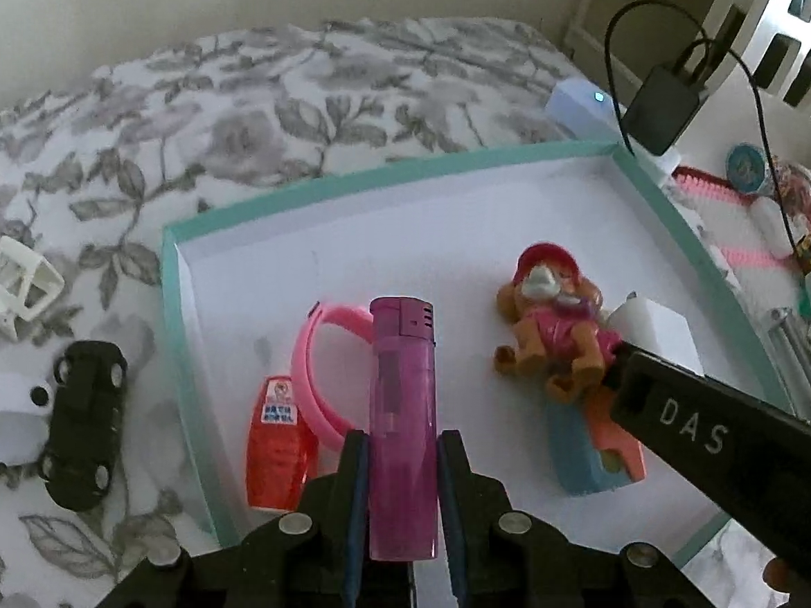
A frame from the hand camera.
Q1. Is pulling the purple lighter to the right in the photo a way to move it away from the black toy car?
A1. Yes

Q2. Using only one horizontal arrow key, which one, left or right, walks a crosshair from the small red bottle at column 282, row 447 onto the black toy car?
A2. Left

